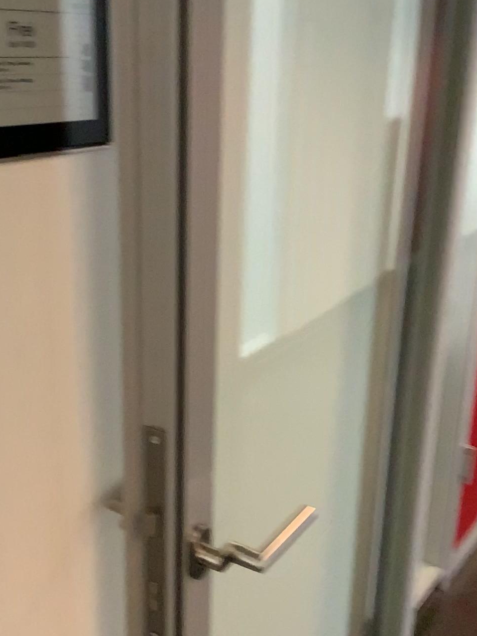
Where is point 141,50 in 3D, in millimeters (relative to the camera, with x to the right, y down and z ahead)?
(-96, -264, 775)

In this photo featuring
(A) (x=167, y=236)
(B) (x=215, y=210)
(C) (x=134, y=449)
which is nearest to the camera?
(A) (x=167, y=236)

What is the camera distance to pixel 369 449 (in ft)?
5.63

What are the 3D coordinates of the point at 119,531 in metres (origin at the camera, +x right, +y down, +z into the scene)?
(-0.17, 0.30, 1.13)

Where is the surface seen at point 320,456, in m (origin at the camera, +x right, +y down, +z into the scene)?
(0.16, 0.27, 1.53)

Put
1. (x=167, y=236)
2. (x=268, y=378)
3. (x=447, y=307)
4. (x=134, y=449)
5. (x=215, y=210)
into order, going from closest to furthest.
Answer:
(x=167, y=236) → (x=215, y=210) → (x=134, y=449) → (x=268, y=378) → (x=447, y=307)

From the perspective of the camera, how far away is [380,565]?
6.05ft

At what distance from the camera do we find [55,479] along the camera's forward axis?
3.14ft

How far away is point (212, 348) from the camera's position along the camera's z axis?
1.11 m

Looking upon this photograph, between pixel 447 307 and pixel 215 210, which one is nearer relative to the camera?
pixel 215 210

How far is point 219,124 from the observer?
2.74 feet

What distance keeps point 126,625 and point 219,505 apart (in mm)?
237

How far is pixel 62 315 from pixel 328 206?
1.95 feet

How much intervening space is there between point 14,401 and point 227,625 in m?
0.71

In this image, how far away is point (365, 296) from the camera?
155cm

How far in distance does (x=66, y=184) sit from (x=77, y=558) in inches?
18.3

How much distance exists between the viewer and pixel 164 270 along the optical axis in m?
0.81

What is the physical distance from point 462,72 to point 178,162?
0.85 meters

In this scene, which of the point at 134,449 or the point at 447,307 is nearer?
the point at 134,449

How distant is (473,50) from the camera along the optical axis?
141 cm

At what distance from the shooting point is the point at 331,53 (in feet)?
4.10

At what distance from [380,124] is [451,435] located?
3.74 feet
